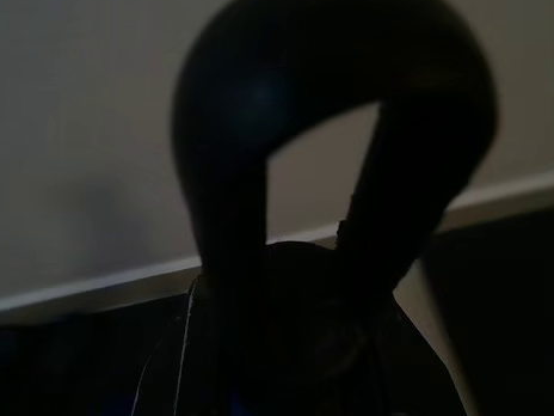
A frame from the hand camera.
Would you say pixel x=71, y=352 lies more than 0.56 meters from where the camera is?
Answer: yes
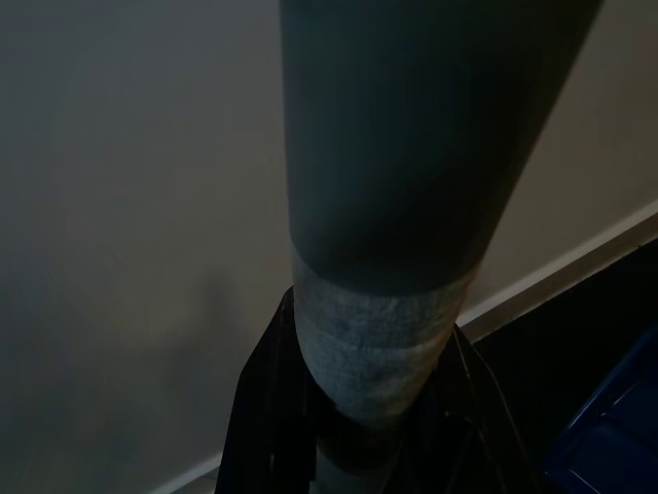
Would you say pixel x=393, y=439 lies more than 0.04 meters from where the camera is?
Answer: yes
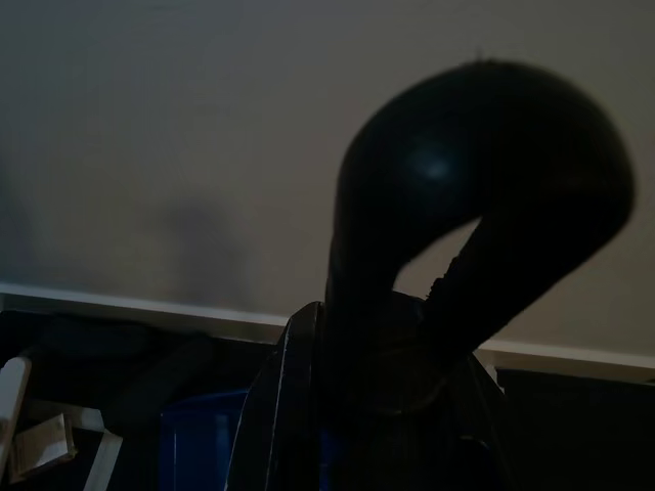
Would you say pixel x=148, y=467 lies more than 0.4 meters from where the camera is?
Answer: yes
